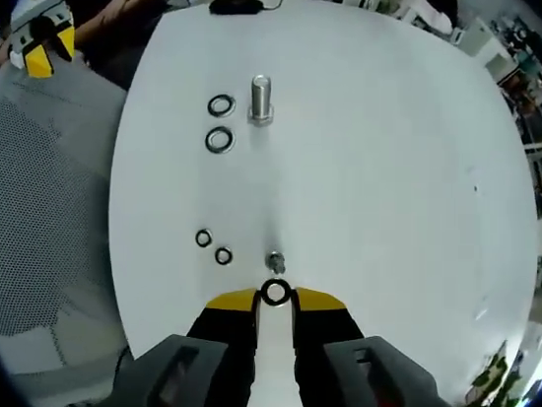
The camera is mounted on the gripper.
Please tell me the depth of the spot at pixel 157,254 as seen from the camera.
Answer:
The distance from the camera to the spot at pixel 157,254 is 21.1 centimetres.
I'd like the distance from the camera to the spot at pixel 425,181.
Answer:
The z-distance from the camera to the spot at pixel 425,181 is 24.1 centimetres.
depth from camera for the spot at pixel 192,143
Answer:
The spot at pixel 192,143 is at a depth of 23.5 centimetres.
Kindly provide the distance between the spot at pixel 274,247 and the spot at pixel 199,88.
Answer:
As the crow flies, the spot at pixel 274,247 to the spot at pixel 199,88 is 23.6 centimetres.
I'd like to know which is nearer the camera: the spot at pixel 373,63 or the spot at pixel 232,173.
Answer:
Between the spot at pixel 232,173 and the spot at pixel 373,63, the nearer to the camera turns out to be the spot at pixel 232,173.
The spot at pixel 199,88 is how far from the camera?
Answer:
The spot at pixel 199,88 appears at a camera distance of 24.9 centimetres.
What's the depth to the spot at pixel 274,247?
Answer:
From the lens, the spot at pixel 274,247 is about 21.9 centimetres away.
